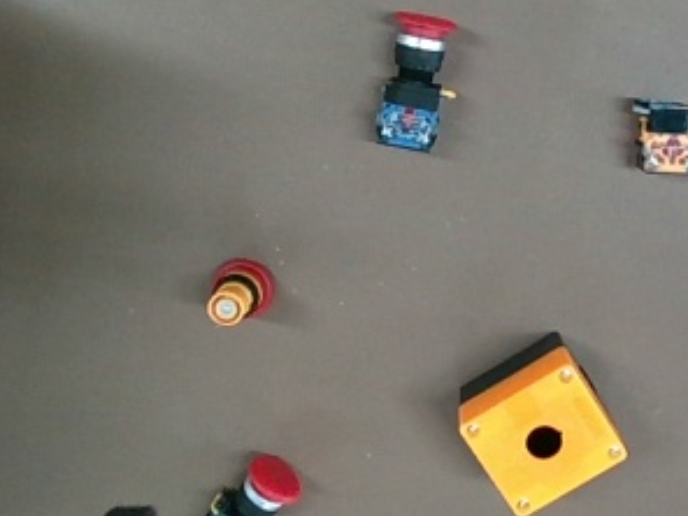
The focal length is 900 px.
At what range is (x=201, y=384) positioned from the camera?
61.5 cm

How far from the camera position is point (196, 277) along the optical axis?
0.599 metres

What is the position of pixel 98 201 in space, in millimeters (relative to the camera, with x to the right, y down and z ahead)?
(-150, -36, 595)

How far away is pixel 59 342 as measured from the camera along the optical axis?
620 millimetres

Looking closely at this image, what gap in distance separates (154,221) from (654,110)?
31.7 centimetres

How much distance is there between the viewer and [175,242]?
59.5 centimetres

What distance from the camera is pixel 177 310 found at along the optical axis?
605mm

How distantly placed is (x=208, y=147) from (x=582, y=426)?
28.6 centimetres

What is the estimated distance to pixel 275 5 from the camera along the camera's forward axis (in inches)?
21.78

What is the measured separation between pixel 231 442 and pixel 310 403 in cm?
6.0

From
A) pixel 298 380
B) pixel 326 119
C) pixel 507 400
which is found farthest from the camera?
pixel 298 380

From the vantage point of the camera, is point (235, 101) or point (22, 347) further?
point (22, 347)

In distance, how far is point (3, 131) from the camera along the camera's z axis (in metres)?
0.592

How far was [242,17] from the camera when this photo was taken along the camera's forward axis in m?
0.557

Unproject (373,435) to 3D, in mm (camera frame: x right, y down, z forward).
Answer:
(21, 118, 610)

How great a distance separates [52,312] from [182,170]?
5.00 inches

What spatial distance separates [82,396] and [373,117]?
26.5 centimetres

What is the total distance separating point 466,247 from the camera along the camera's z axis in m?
0.573

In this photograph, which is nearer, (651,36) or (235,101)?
(651,36)

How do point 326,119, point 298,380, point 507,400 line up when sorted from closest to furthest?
point 507,400, point 326,119, point 298,380

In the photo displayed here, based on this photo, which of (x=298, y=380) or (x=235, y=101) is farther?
(x=298, y=380)

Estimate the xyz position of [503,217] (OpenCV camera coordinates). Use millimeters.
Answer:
(102, -26, 566)

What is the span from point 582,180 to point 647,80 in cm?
7.4
